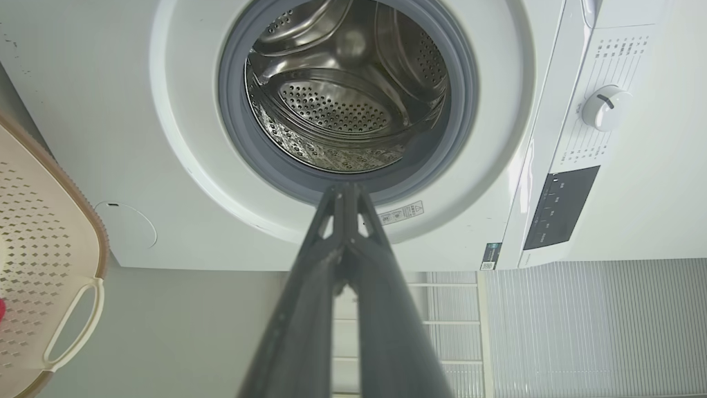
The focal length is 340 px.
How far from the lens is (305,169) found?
573 mm

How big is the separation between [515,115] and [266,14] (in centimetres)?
34.5

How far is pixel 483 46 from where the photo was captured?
40.1 centimetres

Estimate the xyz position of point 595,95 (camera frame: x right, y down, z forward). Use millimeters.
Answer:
(312, -133, 423)

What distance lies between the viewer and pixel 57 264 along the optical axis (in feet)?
1.530

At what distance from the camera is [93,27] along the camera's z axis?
0.392m

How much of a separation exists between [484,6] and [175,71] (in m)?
0.397

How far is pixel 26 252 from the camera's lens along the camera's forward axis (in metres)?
0.464

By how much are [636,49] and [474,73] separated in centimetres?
19.8

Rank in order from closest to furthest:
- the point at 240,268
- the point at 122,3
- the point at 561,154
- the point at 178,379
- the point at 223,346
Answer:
the point at 122,3
the point at 561,154
the point at 240,268
the point at 178,379
the point at 223,346

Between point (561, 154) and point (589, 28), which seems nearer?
point (589, 28)

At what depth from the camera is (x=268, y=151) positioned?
21.13 inches

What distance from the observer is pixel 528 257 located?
1.985 feet

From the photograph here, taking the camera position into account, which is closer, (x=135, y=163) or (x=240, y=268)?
(x=135, y=163)

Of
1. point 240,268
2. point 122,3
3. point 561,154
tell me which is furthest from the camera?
point 240,268

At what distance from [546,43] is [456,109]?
0.128 m

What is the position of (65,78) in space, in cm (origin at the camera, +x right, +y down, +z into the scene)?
(-39.0, -16.2, 43.4)

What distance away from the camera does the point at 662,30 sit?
410 mm

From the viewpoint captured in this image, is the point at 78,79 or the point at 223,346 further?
the point at 223,346

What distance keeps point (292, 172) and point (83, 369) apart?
534 mm

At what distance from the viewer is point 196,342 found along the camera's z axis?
3.286ft

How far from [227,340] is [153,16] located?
3.563ft

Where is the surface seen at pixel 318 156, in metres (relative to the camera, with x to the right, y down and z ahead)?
(-0.061, -0.075, 0.592)
